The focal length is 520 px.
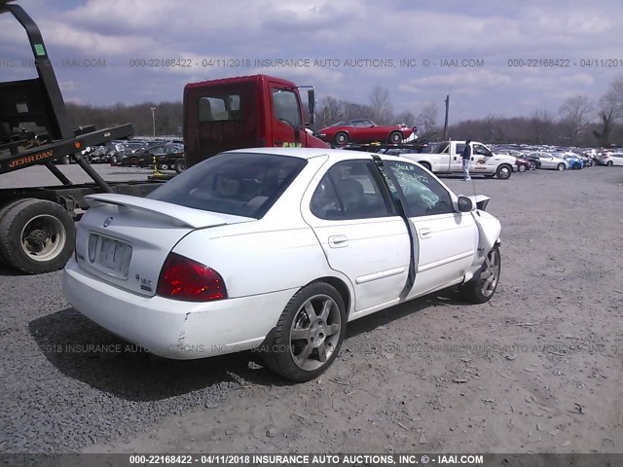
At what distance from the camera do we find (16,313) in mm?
4578

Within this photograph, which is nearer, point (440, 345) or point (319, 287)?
point (319, 287)

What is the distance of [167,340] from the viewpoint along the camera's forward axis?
9.48 feet

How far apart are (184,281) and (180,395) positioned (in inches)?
32.2

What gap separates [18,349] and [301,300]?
2.18 meters

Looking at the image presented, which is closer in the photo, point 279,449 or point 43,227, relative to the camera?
point 279,449

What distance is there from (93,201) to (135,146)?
39602mm

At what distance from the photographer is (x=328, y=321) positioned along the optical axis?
3611mm

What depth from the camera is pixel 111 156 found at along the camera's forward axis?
4003cm

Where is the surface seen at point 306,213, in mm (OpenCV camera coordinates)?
(-36, -135, 3484)

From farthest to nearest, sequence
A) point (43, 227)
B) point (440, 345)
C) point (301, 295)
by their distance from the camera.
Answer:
point (43, 227) > point (440, 345) > point (301, 295)

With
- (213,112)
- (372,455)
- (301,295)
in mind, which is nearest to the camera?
(372,455)

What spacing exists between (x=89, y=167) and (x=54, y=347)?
4.27m

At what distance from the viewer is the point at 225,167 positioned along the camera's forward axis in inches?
160

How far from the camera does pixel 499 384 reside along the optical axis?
11.8ft

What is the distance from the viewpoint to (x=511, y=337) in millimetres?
4477

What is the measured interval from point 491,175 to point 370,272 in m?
25.4

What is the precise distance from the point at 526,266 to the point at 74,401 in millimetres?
5849

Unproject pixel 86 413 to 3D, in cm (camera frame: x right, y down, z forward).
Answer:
(-130, 104, 297)

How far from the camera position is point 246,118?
8.57m

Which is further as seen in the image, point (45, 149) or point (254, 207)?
point (45, 149)

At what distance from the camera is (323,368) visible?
3574 mm

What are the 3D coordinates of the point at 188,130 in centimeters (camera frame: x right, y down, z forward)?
(-224, -187, 942)
